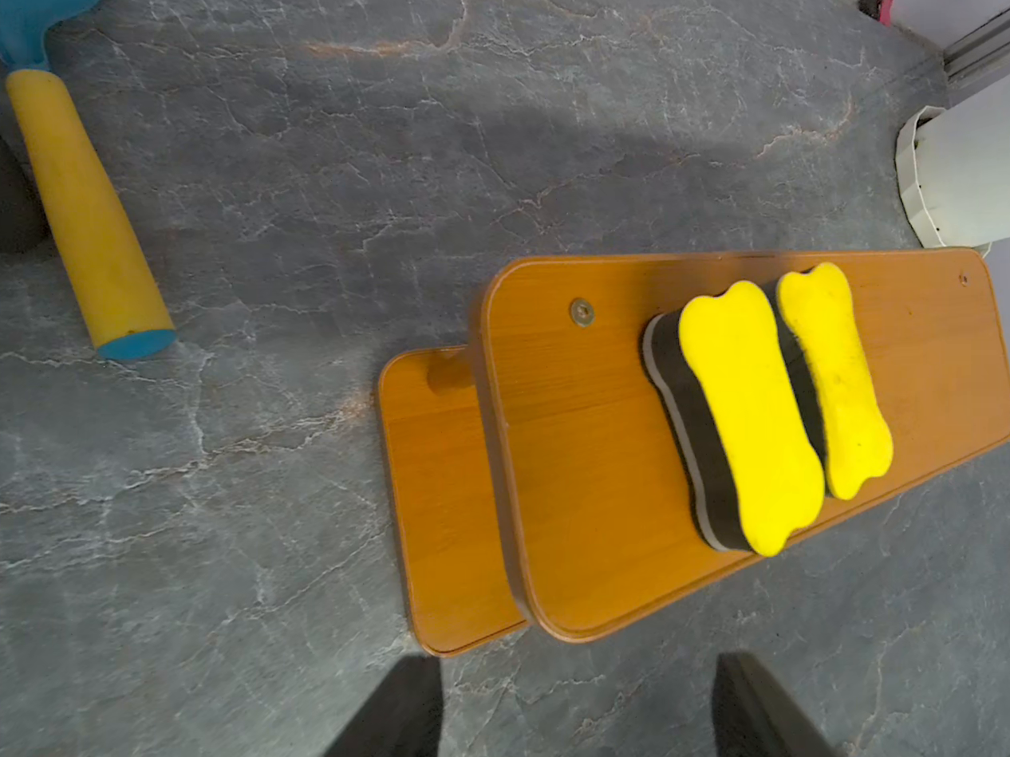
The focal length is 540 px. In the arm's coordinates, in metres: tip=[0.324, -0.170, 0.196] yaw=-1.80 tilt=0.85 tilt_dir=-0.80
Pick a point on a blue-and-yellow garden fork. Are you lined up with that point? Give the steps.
Blue-and-yellow garden fork: pixel (77, 212)
Spot straight below the gripper: (362, 574)
Gap right in the picture ≈ -0.113 m
Gap up in the picture ≈ 0.126 m
Picture right, in the arm's axes = (cos(yaw), sin(yaw)) = (cos(-1.80), sin(-1.80)) = (-0.227, -0.974)
Picture up, in the arm's axes = (-sin(yaw), cos(yaw)) = (0.974, -0.227)
Move = gap right × picture right + gap up × picture up = -0.113 × (-0.227, -0.974) + 0.126 × (0.974, -0.227) = (0.148, 0.081) m
New position = tip + move = (0.324, -0.170) + (0.148, 0.081) = (0.472, -0.089) m
Distance to move = √(0.148² + 0.081²) = 0.169 m
Lined up (within 0.02 m)? 0.169 ≥ 0.02, so no
